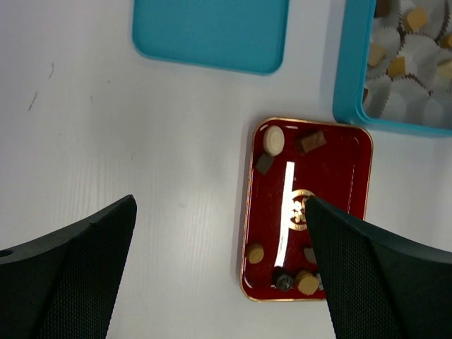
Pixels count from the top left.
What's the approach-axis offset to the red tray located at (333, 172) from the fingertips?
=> 6.2 inches
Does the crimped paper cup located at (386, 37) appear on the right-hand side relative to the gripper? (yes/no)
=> Yes
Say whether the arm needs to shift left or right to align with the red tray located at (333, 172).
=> Right
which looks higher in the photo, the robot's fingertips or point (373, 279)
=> The robot's fingertips
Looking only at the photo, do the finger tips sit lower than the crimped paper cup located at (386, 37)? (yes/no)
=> Yes
